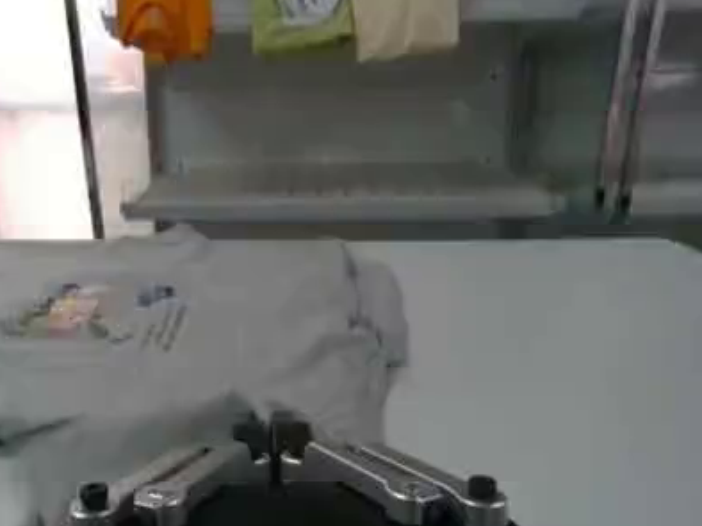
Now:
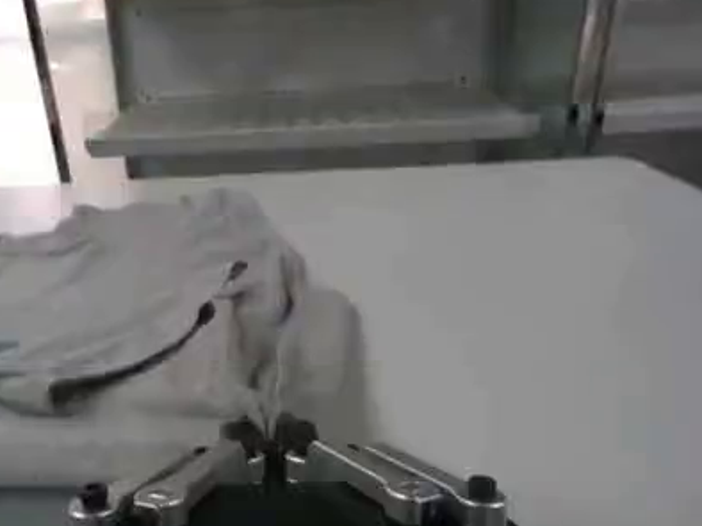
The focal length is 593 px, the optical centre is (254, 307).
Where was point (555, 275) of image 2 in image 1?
[617, 352]
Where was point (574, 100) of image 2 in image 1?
[601, 183]
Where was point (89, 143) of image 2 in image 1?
[124, 207]
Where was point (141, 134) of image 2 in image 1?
[174, 201]
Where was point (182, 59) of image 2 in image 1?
[216, 131]
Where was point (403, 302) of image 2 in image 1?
[467, 373]
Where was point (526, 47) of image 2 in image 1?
[549, 131]
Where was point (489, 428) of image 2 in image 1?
[579, 506]
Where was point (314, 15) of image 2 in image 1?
[344, 94]
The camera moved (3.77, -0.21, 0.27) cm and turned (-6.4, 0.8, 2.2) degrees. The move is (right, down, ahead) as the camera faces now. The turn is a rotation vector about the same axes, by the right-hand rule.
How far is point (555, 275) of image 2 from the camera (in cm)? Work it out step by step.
Same point in image 1: (617, 352)
Lens distortion: small
Without the rotation = (617, 352) rotated by (6.4, -0.8, -2.2) degrees = (606, 272)
Shift in x = 606 − 555 = 51 px
Pixels from centre = 606 − 254 = 352 px
Depth = (focal length × move right − pixels from centre × move ahead) / shift = (593 × 3.77 − 352 × 0.27) / 51 = (2235.61 − 95.04) / 51 = 2140.57 / 51 = 42.0 cm
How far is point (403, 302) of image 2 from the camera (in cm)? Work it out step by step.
Same point in image 1: (467, 373)
Lens distortion: small
Without the rotation = (467, 373) rotated by (6.4, -0.8, -2.2) degrees = (458, 298)
Shift in x = 458 − 403 = 55 px
Pixels from centre = 458 − 254 = 204 px
Depth = (focal length × move right − pixels from centre × move ahead) / shift = (593 × 3.77 − 204 × 0.27) / 55 = (2235.61 − 55.08) / 55 = 2180.53 / 55 = 39.6 cm
